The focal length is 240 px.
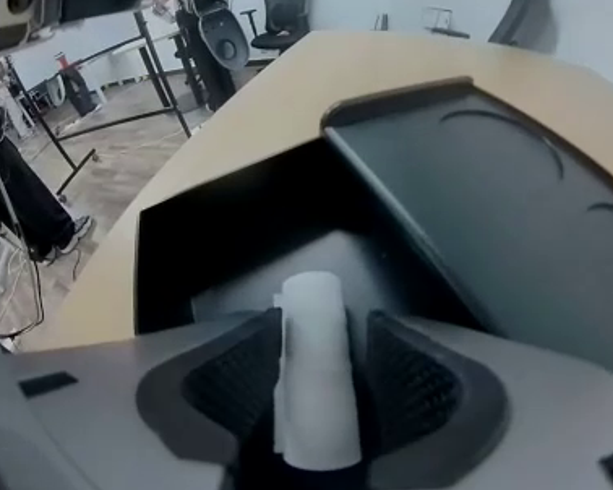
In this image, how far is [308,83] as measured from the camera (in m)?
0.35

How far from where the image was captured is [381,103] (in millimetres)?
141

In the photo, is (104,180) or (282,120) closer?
(282,120)

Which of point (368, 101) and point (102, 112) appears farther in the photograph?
point (102, 112)

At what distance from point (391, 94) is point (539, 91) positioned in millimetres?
443

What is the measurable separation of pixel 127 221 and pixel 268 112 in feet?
0.76

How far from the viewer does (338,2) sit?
5.617 feet

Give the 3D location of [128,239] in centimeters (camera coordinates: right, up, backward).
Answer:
(-17.3, -0.2, -21.4)

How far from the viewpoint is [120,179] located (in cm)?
160.8

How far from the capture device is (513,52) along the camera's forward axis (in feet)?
1.35

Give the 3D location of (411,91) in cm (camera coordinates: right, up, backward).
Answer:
(7.5, 10.6, -14.1)

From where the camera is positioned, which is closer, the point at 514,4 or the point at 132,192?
the point at 514,4

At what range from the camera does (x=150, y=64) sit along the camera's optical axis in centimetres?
172.3

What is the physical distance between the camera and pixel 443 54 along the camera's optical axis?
40.2cm

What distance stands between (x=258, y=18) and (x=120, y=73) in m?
2.59

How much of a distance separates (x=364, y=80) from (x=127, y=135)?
265.0cm

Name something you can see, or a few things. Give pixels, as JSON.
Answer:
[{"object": "box", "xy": [200, 234]}]

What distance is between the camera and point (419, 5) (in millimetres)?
1518
